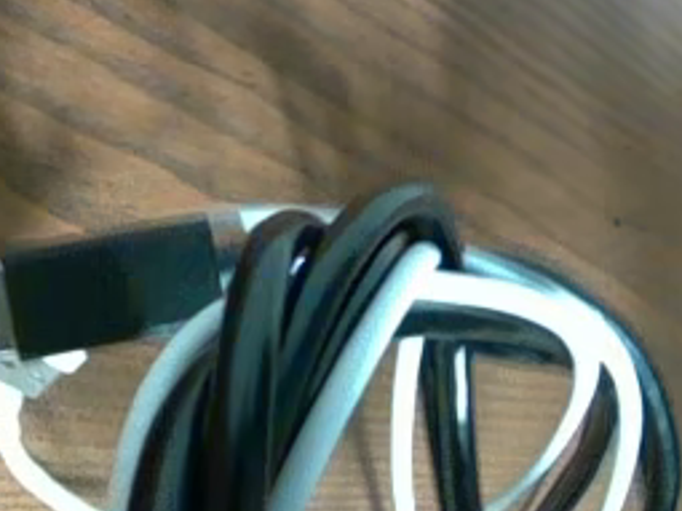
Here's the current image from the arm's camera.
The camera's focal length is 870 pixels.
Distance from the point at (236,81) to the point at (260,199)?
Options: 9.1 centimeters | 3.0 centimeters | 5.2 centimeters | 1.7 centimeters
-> 3.0 centimeters
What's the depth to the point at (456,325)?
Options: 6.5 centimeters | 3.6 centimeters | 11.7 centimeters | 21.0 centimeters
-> 11.7 centimeters
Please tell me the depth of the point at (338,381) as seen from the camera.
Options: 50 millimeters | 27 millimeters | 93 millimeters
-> 93 millimeters
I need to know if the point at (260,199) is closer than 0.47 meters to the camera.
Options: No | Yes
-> Yes
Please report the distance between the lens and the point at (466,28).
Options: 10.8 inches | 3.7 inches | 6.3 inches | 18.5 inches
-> 10.8 inches
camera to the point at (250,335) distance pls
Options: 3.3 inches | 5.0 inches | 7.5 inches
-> 3.3 inches
